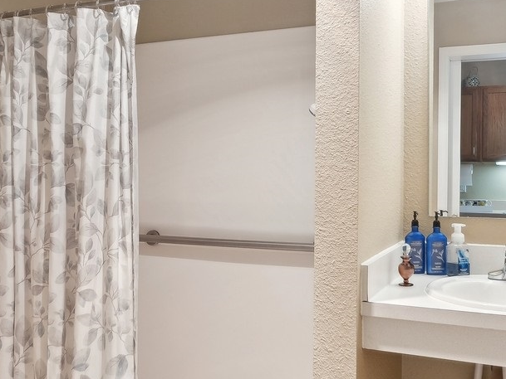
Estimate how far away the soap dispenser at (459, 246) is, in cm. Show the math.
Edge pixels: (459, 223), (459, 275)
Actual size ~ 17.8 cm
Size in pixels = 275 - 223 = 52 px
Focal length ~ 550 px
Depth = focal length * actual size / size in pixels = 550 * 17.8 / 52 = 188.3 cm
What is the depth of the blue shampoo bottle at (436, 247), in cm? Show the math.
Edge pixels: (438, 210), (438, 275)
Actual size ~ 22.6 cm
Size in pixels = 275 - 210 = 65 px
Depth = focal length * actual size / size in pixels = 550 * 22.6 / 65 = 191.2 cm
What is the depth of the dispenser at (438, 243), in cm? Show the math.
Edge pixels: (438, 210), (438, 275)
Actual size ~ 22.6 cm
Size in pixels = 275 - 210 = 65 px
Depth = focal length * actual size / size in pixels = 550 * 22.6 / 65 = 191.2 cm
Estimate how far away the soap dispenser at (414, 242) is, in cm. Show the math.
Edge pixels: (415, 211), (415, 273)
Actual size ~ 21.8 cm
Size in pixels = 273 - 211 = 62 px
Depth = focal length * actual size / size in pixels = 550 * 21.8 / 62 = 193.4 cm
